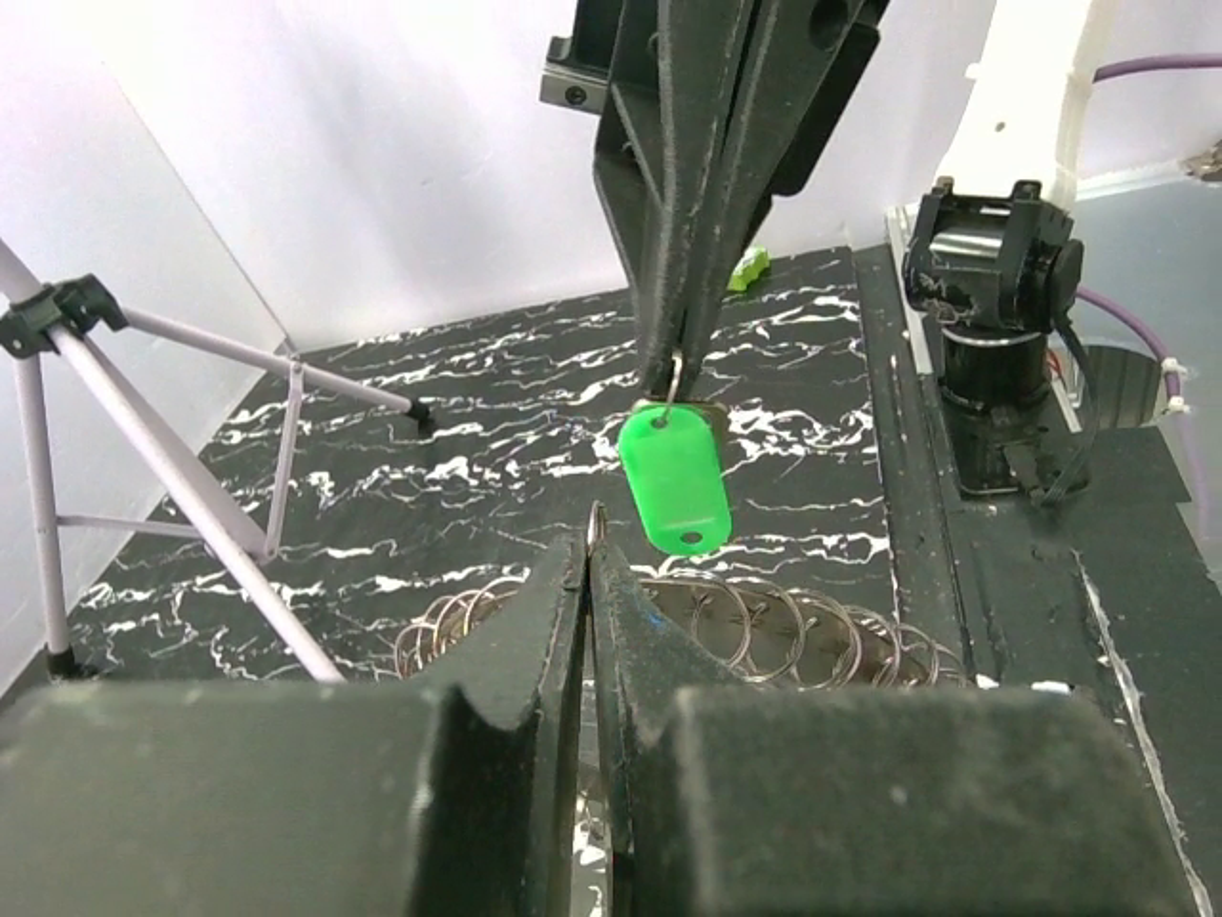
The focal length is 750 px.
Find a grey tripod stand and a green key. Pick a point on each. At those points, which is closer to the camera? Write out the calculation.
Grey tripod stand: at (153, 421), depth ≈ 46.9 cm
Green key: at (676, 482), depth ≈ 18.0 cm
Comparison: 18.0 < 46.9
Closer: green key
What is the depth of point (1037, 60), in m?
0.40
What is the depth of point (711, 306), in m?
0.16
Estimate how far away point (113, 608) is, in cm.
65.8
